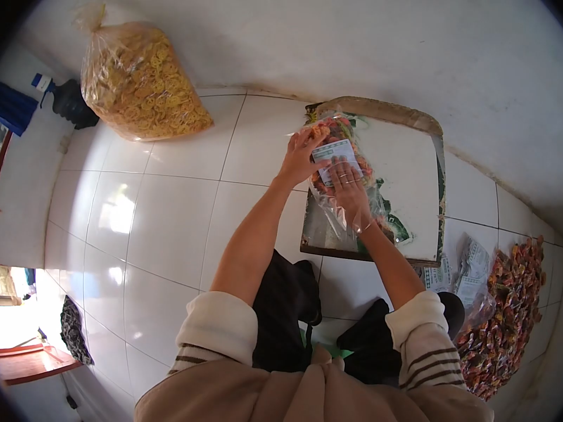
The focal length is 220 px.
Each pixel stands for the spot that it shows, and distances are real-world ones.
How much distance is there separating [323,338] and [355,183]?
0.50 meters

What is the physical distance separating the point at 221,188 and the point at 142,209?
1.322 ft

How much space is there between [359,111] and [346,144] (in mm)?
140

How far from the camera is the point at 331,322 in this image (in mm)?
611

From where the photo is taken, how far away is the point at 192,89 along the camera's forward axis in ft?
2.29

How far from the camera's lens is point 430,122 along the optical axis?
1.536 ft

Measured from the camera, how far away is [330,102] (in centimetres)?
52.8

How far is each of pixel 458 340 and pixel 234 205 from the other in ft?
3.35

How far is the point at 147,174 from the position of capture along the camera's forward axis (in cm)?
81.7

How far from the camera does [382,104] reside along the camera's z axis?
0.47m

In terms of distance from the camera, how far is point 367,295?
2.040 ft

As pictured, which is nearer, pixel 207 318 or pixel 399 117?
pixel 207 318

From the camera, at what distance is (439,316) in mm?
213

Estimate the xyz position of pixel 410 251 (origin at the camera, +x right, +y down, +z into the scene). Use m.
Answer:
(0.334, 0.103, 0.481)

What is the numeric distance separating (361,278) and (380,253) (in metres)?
0.33

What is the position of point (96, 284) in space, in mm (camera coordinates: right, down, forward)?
(-1676, 630, 1321)

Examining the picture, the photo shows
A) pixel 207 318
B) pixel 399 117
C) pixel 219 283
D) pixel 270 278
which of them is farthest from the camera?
pixel 399 117

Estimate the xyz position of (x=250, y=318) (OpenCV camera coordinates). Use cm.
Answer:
(-3.5, 11.7, 21.4)

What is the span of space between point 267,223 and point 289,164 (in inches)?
6.36

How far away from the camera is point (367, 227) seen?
397mm

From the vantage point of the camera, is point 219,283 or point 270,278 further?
point 270,278

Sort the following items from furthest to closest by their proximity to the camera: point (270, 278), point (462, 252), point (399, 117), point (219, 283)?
1. point (462, 252)
2. point (399, 117)
3. point (270, 278)
4. point (219, 283)
